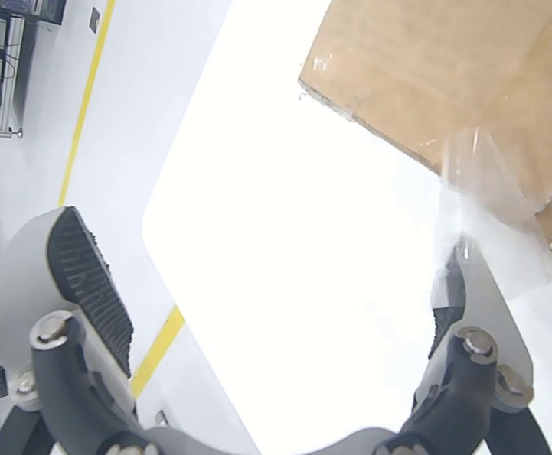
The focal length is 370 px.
the spot at pixel (266, 101) rearward offset from the spot at pixel (68, 262) (m): 0.312
the spot at pixel (387, 233) z-depth (m): 0.329
Distance (the spot at pixel (266, 101), the spot at pixel (329, 389)) (m): 0.321
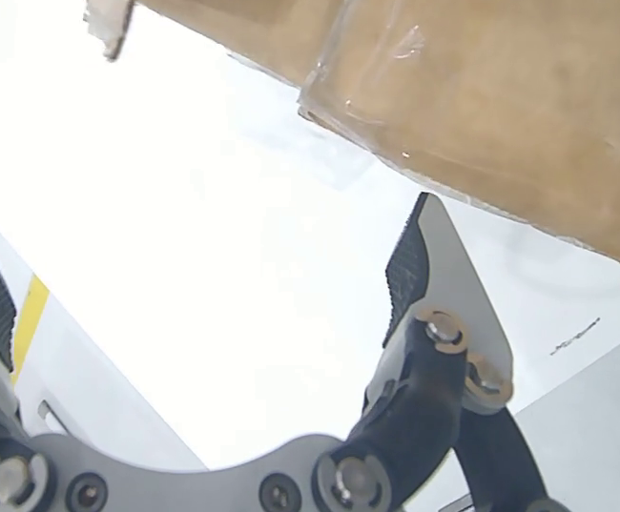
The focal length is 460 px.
the spot at pixel (175, 361) rearward offset from the box seen at (550, 2) (m): 0.357
the spot at pixel (202, 240) z-depth (m): 0.402
Distance (the box seen at (550, 2), the spot at pixel (451, 311)) (m): 0.078
